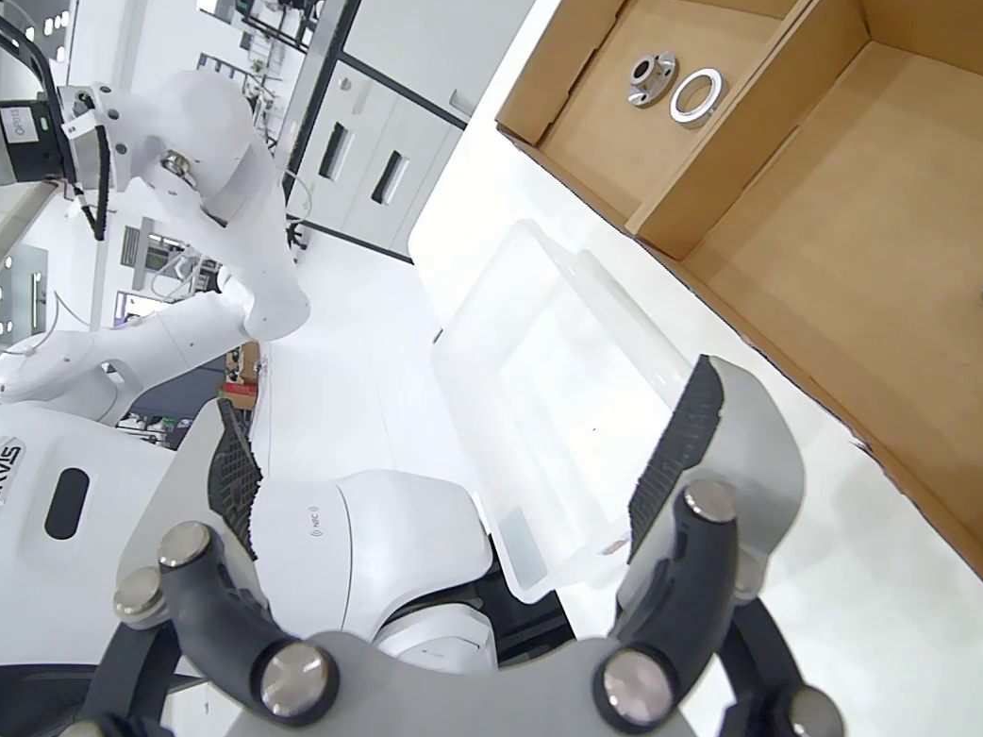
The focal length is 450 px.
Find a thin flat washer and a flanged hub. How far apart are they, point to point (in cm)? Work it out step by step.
Thin flat washer: pixel (696, 93), depth ≈ 40.9 cm
Flanged hub: pixel (651, 79), depth ≈ 44.0 cm
Gap across the image ≈ 4.5 cm
Depth gap = 44.0 − 40.9 = 3.1 cm
Distance = √(gap across the image² + depth gap²) = √(4.5² + 3.1²) = 5.5 cm
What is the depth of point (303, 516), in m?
0.502
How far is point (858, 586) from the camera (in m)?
0.250
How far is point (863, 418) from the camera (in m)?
0.261
